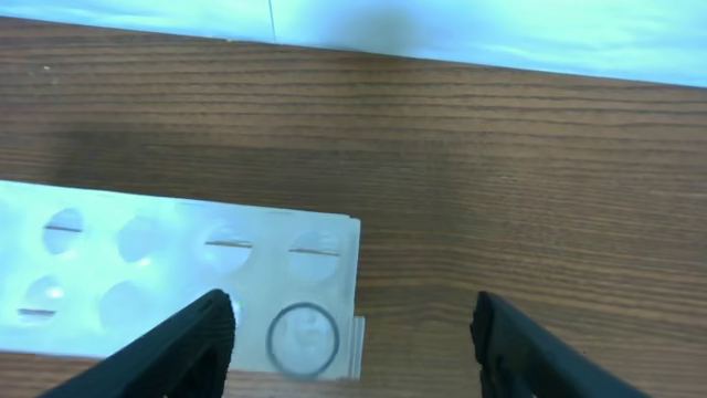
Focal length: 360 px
Prompt: Figure out the three-component gripper-frame offset to the single test tube at column 303, row 338.
(A) left by 1.8cm / up by 2.8cm / forward by 1.5cm
(B) left by 1.8cm / down by 2.8cm / forward by 1.5cm
Response: B

Prompt: Q: lateral offset of the rack at column 166, row 260 from the end effector's fingertips.
(A) right by 6.6cm
(B) left by 6.6cm
Response: B

Prompt: If the gripper moves 6.7cm in the direction it points, is it still short of the rack at column 166, row 260, or not?
(A) No
(B) Yes
Response: A

